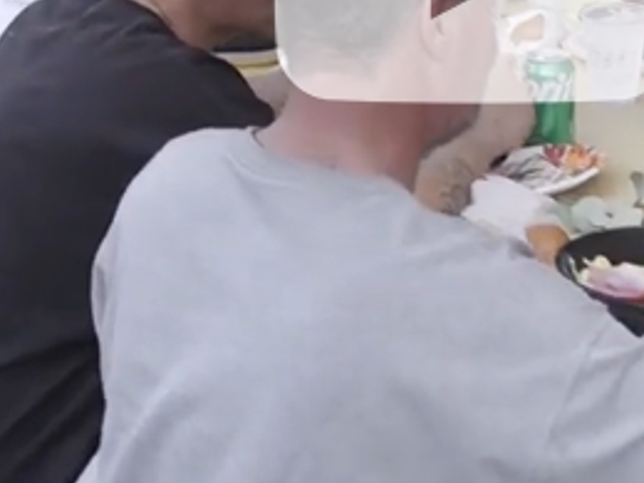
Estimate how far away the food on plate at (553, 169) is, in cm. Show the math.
Edge pixels: (493, 169), (600, 162)
Actual size ≈ 12.6 cm
Apparent size = √((600 - 493)² + (169 - 162)²) = 107 px
Focal length ≈ 1900 px
Depth = focal length · actual size / apparent size = 1900 · 12.6 / 107 = 223.7 cm
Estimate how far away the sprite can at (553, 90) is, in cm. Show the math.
Edge pixels: (549, 48), (549, 144)
Actual size ≈ 11.8 cm
Apparent size = 144 - 48 = 96 px
Depth = focal length · actual size / apparent size = 1900 · 11.8 / 96 = 233.5 cm
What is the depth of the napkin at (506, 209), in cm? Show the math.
Edge pixels: (470, 187), (563, 224)
Actual size ≈ 10.7 cm
Apparent size = √((563 - 470)² + (224 - 187)²) = 100 px
Depth = focal length · actual size / apparent size = 1900 · 10.7 / 100 = 203.3 cm
